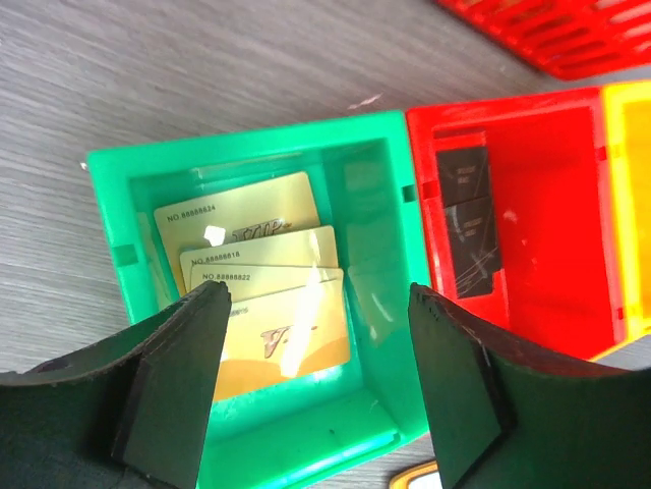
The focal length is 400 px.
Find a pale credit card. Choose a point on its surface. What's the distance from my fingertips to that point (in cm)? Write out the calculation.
Where the fingertips would meet: pixel (317, 295), depth ≈ 14.9 cm
Pale credit card: pixel (310, 247), depth ≈ 23.1 cm
Forward = object depth - fingertip depth = 23.1 - 14.9 = 8.2 cm
Right of the fingertips ≈ -0.6 cm
Down from the fingertips ≈ -1.8 cm
Straight-line distance = √(forward² + right² + down²) = √(8.2² + (-0.6)² + (-1.8)²) = 8.4 cm
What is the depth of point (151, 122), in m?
0.206
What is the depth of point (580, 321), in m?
0.236
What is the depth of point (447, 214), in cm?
26.4
